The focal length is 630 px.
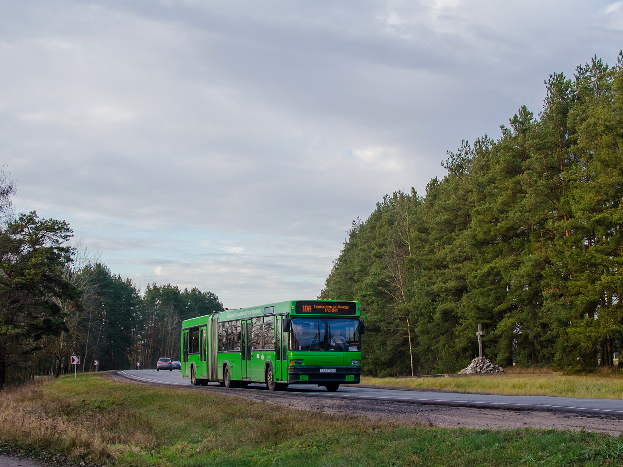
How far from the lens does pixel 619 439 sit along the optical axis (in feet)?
24.7

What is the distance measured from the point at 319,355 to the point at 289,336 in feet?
4.30

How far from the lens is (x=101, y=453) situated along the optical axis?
11449 millimetres

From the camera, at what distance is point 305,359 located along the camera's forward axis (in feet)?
74.3

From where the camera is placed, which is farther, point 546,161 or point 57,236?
point 57,236

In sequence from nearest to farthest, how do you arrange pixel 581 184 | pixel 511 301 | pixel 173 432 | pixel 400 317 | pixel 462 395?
pixel 173 432
pixel 462 395
pixel 581 184
pixel 511 301
pixel 400 317

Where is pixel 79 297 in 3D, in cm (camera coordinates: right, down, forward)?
(-1853, 516, 4982)

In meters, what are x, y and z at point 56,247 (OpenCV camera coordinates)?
(-19.26, 1.07, 46.89)

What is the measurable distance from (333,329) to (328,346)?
0.63 meters

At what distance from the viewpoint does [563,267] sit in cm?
3653

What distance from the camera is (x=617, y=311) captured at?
31799 mm

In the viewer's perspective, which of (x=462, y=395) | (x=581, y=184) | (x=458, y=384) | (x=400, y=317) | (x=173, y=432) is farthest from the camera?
(x=400, y=317)

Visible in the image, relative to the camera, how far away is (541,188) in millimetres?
38667

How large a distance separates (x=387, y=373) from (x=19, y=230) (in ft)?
127

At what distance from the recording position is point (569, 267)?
34858 mm

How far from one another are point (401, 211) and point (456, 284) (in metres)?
12.4

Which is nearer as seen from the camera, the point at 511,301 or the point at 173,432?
the point at 173,432

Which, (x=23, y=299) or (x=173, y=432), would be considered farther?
(x=23, y=299)

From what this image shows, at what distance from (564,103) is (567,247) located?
411 inches

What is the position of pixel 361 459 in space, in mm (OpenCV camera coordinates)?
(702, 3160, 8840)

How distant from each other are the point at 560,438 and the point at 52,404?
71.7 feet

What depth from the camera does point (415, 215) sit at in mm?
62149

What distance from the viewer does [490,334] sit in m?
45.0
